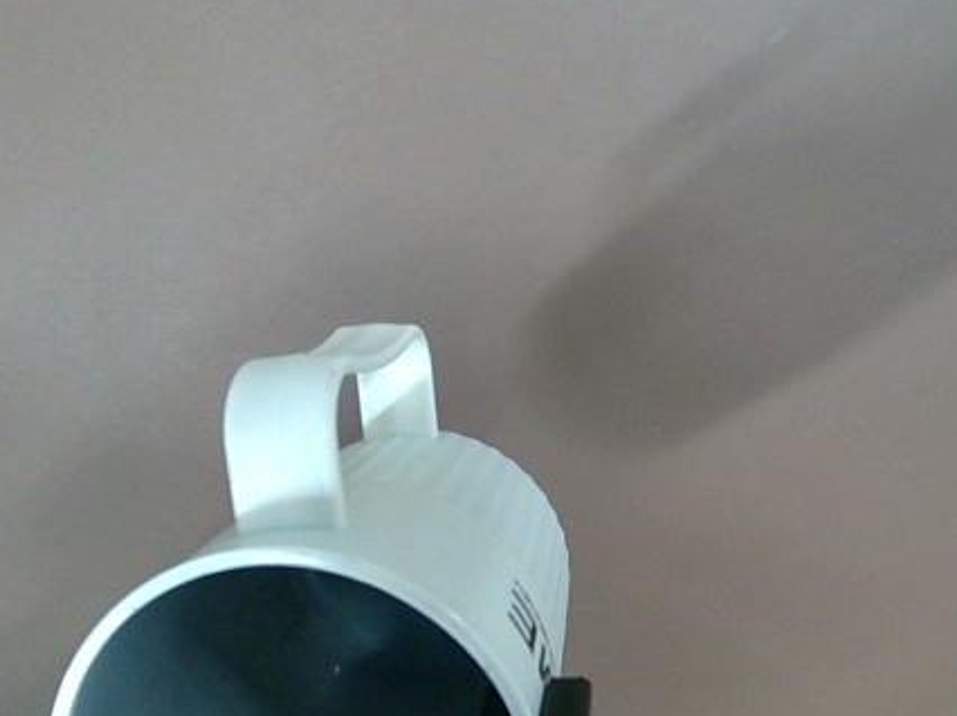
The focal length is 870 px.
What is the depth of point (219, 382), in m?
0.336
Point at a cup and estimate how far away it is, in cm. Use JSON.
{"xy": [315, 658], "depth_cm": 19.9}
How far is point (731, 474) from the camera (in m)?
0.343
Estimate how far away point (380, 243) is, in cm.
31.6
